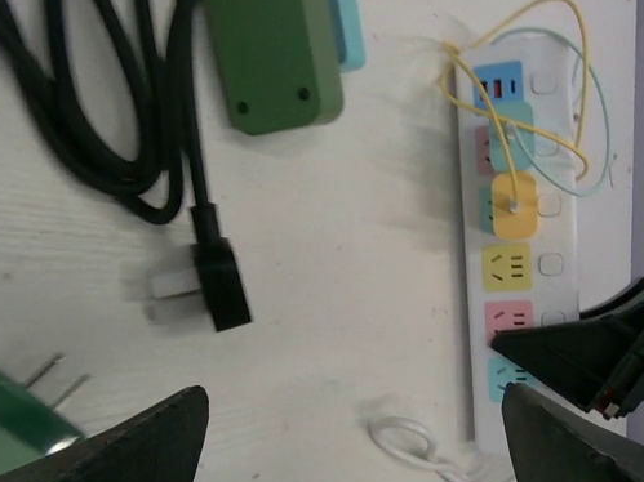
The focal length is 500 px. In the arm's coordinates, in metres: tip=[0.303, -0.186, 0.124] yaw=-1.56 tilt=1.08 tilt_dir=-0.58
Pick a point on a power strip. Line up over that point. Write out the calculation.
Power strip: at (520, 249)
Where the gripper would land: (178, 357)
Gap right in the image: about 0.226 m
Gap up in the image: about 0.064 m
Image right, in the arm's axes = (cos(yaw), sin(yaw)) = (cos(-1.56), sin(-1.56)) = (0.011, -1.000)
Image up, in the arm's axes = (-sin(yaw), cos(yaw)) = (1.000, 0.011)
Move = gap right * image right + gap up * image up = 0.226 * (0.011, -1.000) + 0.064 * (1.000, 0.011) = (0.066, -0.225) m
New position = tip + move = (0.303, -0.186) + (0.066, -0.225) = (0.369, -0.411) m
Distance to move = sqrt(0.066^2 + (-0.225)^2) = 0.234 m
Lined up already (within 0.02 m)? 0.234 >= 0.02, so no
